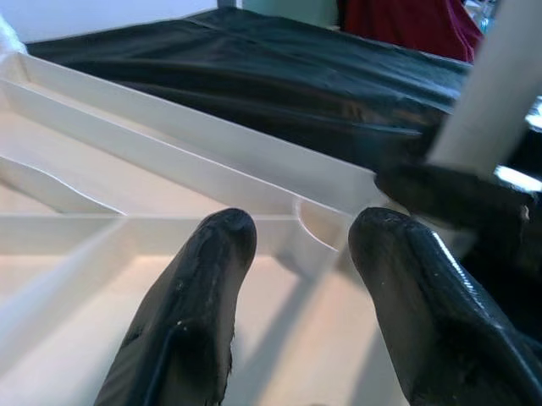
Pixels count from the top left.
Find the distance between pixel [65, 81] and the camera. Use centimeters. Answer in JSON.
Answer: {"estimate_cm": 29.6}
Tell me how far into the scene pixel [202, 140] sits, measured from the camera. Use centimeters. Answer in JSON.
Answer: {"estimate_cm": 25.6}
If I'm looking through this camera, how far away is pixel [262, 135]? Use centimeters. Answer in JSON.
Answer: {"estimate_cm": 23.5}
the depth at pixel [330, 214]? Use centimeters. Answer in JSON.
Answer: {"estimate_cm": 18.0}
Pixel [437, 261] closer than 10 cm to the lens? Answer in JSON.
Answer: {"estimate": true}
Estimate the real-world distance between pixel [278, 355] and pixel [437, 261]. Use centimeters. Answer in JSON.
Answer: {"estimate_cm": 9.2}
